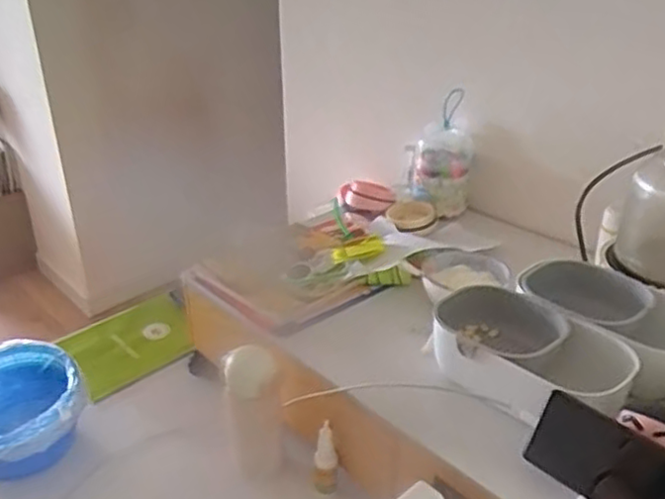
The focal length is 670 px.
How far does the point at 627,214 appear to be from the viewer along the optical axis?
90.1cm

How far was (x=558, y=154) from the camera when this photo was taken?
1.076 m

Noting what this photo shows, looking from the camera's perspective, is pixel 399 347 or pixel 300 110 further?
pixel 300 110

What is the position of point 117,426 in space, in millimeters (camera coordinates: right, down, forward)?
(-315, 259, 959)

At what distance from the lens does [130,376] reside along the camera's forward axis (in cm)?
108.0

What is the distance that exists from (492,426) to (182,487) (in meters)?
0.446

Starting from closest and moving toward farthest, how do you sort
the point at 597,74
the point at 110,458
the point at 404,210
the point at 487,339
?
the point at 487,339
the point at 110,458
the point at 597,74
the point at 404,210

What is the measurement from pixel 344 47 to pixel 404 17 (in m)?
0.137

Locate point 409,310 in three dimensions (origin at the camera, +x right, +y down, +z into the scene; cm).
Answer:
(10.3, 8.2, 91.7)

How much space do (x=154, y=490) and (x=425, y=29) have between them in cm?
101.7

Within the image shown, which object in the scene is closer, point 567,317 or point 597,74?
point 567,317

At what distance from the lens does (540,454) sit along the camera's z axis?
0.664m

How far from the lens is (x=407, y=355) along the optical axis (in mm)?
853

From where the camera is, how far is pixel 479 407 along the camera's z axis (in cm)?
70.5

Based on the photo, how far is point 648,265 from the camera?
903mm

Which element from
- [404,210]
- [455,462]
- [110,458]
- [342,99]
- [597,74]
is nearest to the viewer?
[455,462]

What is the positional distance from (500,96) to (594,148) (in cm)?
16.8

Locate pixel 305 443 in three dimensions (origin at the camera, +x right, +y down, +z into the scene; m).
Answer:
(-0.035, 0.246, 0.851)

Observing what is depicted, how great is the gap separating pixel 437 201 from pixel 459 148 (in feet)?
0.330

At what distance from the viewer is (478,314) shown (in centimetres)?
83.4

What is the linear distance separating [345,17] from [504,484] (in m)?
0.982

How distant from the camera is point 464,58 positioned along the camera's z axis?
4.773ft

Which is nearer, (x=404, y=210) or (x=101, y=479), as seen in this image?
(x=101, y=479)
